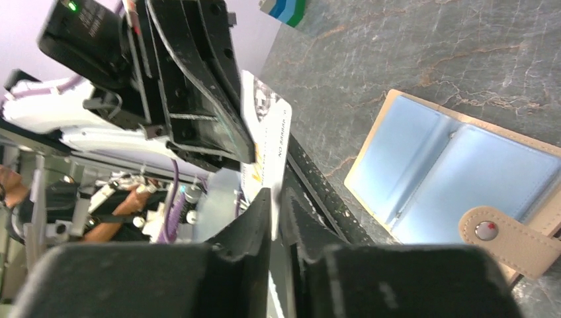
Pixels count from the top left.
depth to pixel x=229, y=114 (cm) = 17.3
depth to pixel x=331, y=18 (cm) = 42.2
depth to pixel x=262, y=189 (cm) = 14.0
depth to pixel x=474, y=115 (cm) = 19.6
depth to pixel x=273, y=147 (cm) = 14.3
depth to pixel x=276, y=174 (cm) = 14.2
